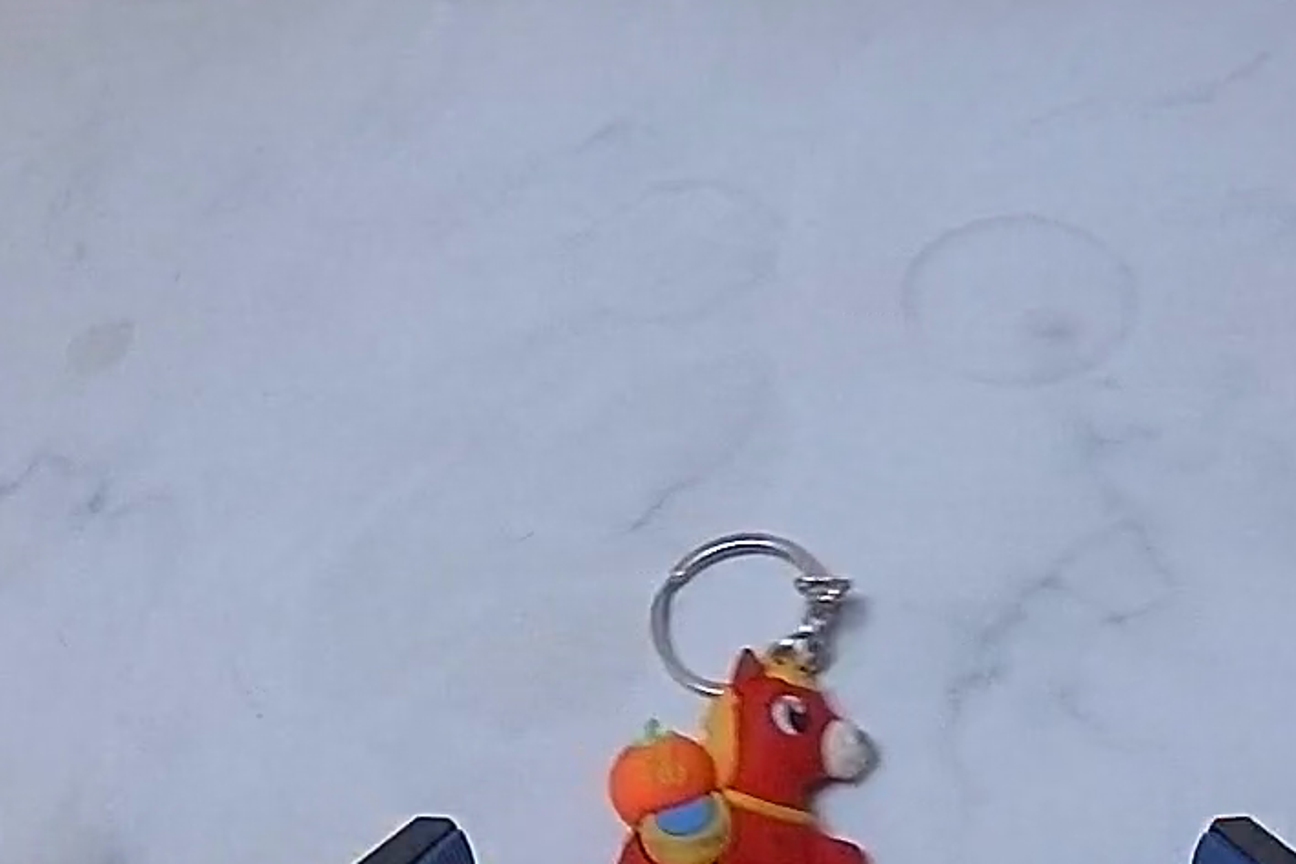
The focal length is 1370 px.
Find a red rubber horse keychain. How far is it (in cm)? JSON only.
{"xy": [721, 832], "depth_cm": 18.9}
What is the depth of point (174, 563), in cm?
24.9
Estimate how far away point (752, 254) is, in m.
0.277
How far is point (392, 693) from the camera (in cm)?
22.4
